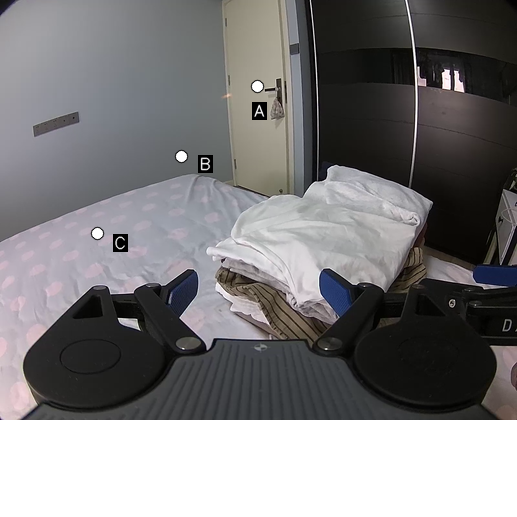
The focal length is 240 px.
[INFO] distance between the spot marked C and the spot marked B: 132.5 cm
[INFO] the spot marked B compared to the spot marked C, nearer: the spot marked C
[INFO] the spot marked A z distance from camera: 178.1 cm
